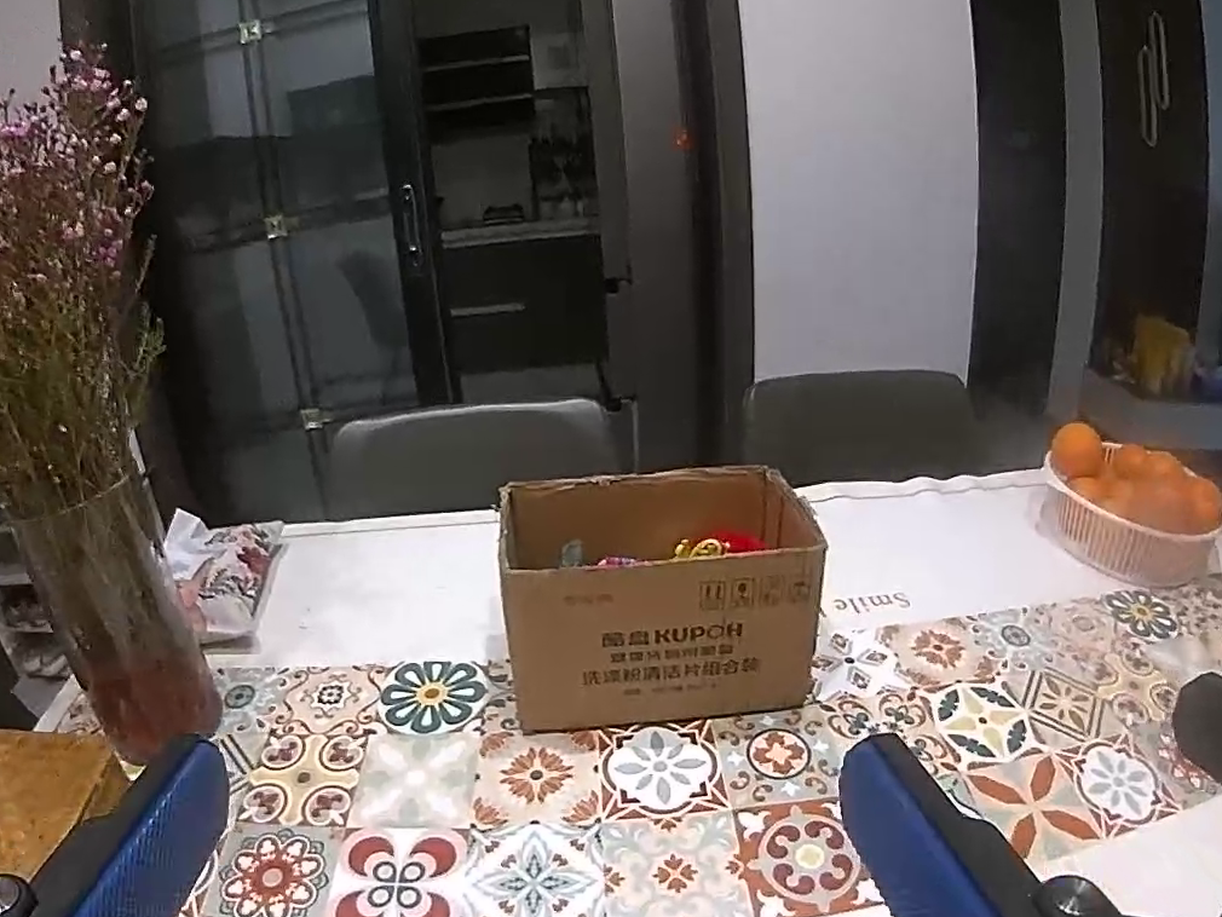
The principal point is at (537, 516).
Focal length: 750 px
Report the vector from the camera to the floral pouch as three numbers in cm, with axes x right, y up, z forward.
[-31.3, -5.2, 73.6]
